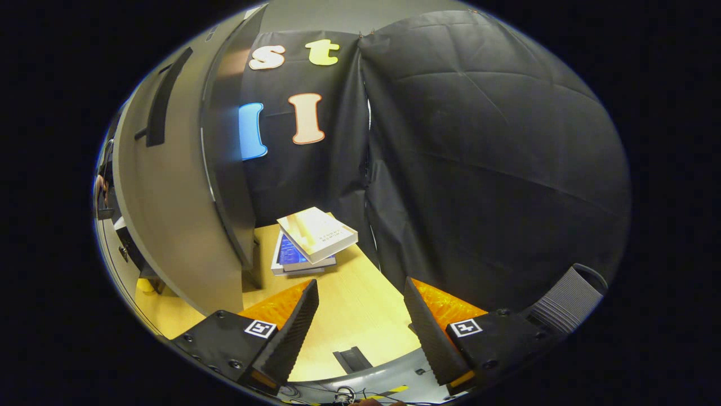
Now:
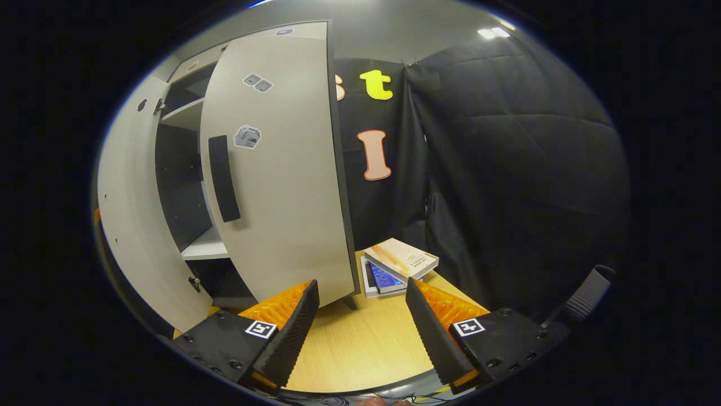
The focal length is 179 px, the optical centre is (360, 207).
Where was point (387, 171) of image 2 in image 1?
[320, 135]
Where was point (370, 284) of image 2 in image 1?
[277, 260]
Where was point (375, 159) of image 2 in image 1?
[307, 123]
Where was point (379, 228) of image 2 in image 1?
[308, 196]
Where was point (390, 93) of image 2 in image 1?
[334, 59]
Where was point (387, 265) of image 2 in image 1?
[294, 238]
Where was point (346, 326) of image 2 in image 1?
[247, 304]
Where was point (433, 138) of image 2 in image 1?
[376, 101]
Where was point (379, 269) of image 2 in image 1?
[290, 242]
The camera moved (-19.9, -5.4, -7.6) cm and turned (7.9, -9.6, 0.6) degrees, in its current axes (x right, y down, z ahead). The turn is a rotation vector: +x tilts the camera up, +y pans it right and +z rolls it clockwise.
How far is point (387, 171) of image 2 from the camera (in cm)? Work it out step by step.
Same point in image 1: (320, 135)
Lens distortion: too large to triangulate
Estimated depth ~ 92.1 cm
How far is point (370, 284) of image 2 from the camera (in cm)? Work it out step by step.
Same point in image 1: (277, 260)
Lens distortion: too large to triangulate
Estimated depth ~ 56.6 cm
